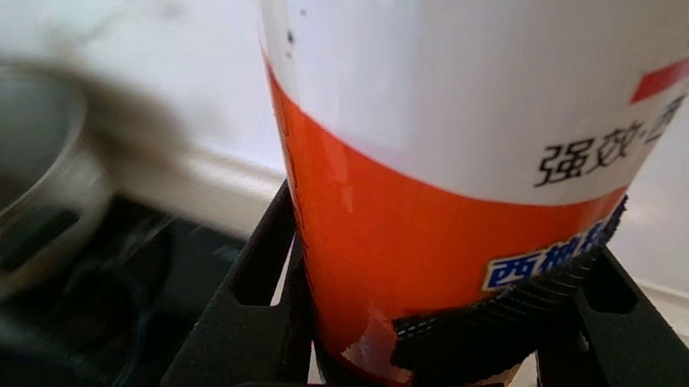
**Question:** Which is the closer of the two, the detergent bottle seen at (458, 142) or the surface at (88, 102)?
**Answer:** The detergent bottle seen at (458, 142).

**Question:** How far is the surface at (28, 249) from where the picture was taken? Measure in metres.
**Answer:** 0.410m.

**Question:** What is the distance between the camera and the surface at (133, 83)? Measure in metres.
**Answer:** 0.533m.

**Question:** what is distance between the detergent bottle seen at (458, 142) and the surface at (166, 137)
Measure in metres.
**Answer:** 0.579m.

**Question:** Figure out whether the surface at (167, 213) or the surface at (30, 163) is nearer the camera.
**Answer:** The surface at (30, 163).

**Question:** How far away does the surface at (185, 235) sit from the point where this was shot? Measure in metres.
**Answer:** 0.549m.

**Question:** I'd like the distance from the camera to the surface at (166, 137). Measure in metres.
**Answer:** 0.580m.

